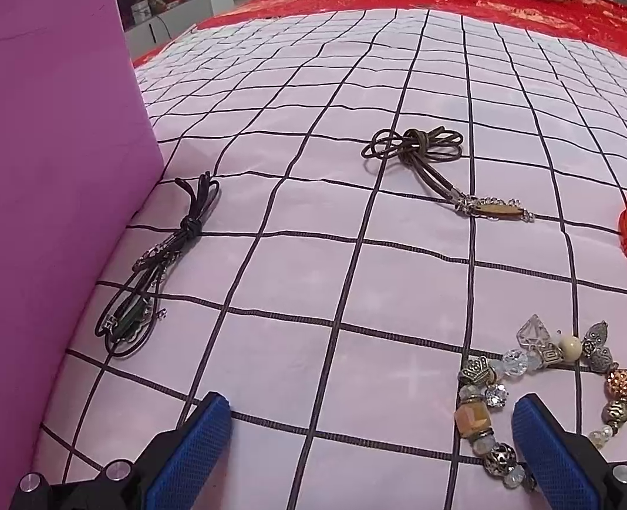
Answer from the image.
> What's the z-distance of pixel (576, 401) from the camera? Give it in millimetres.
94mm or so.
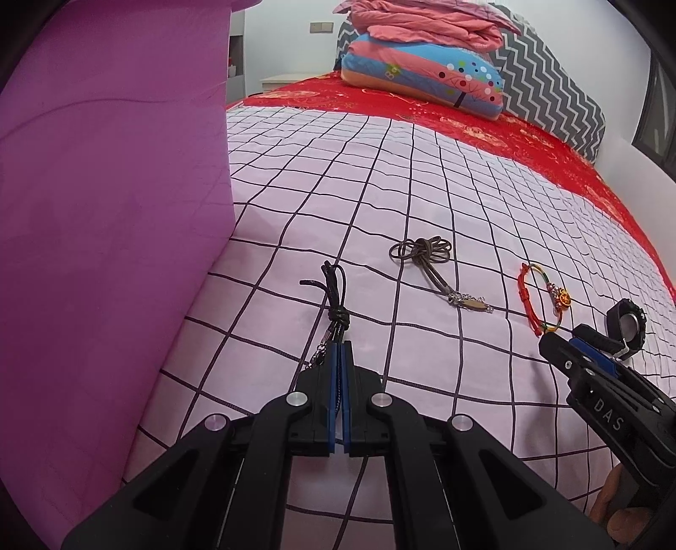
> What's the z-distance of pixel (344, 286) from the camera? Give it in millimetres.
173mm or so.
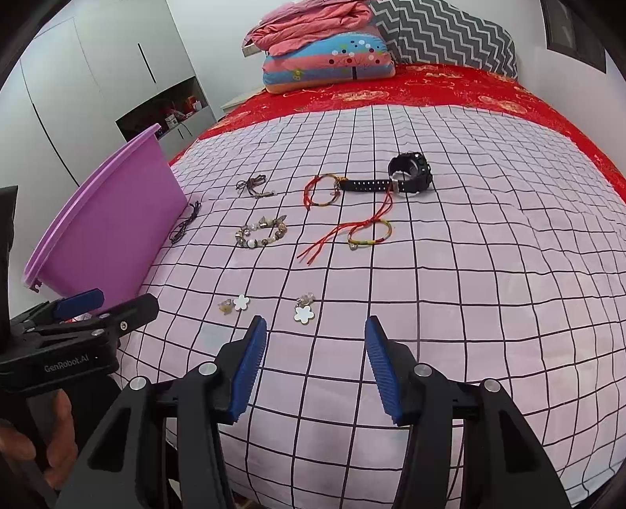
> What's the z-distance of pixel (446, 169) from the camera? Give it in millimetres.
345mm or so.
